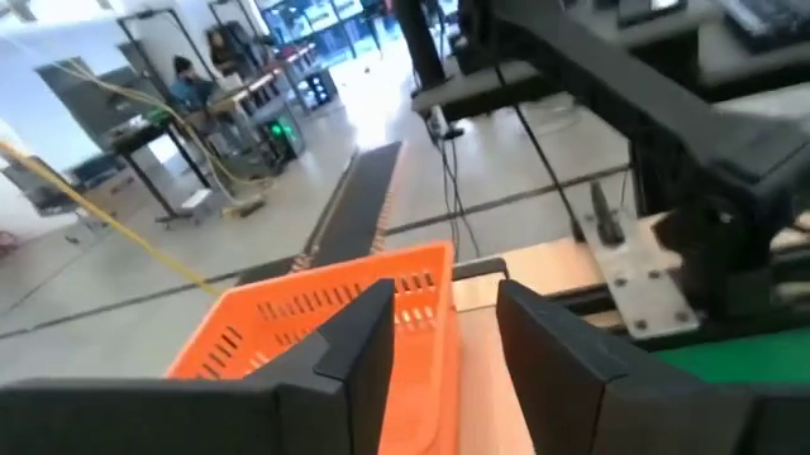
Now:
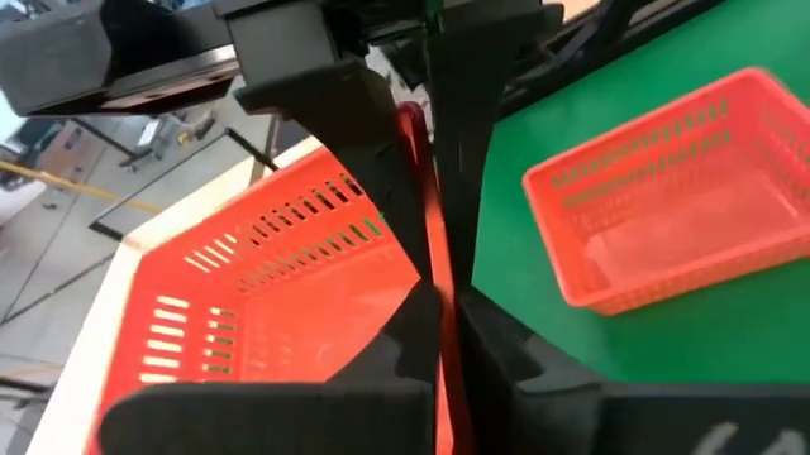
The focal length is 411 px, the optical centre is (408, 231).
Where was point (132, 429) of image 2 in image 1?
on the gripper
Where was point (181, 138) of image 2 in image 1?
[225, 211]
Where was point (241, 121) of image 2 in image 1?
[290, 211]
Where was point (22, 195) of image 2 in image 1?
[51, 222]
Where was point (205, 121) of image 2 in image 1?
[254, 202]
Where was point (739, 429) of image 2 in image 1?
on the gripper
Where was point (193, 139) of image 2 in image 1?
[236, 215]
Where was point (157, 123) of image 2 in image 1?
[208, 191]
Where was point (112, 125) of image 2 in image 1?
[164, 182]
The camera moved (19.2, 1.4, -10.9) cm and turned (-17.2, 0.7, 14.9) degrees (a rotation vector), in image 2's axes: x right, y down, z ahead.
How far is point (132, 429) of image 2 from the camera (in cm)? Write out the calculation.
Match in image 1: it moves with the camera, so can't triangulate
Estimated depth ≈ 3.6 cm
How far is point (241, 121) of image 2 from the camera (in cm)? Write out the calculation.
Match in image 1: (290, 211)
Lens distortion: small
With the camera's turn undone = (290, 211) rotated by (17.2, -0.7, -14.9) degrees = (261, 117)
Shift in x = 261 - 241 = 20 px
Pixels from centre = 261 - 408 = -147 px
Depth = (focal length * move right - pixels from centre * move ahead) / shift = (411 * 19.2 - (-147) * (-10.9)) / 20 = (7891.2 - 1602.3) / 20 = 6288.9 / 20 = 314.4 cm
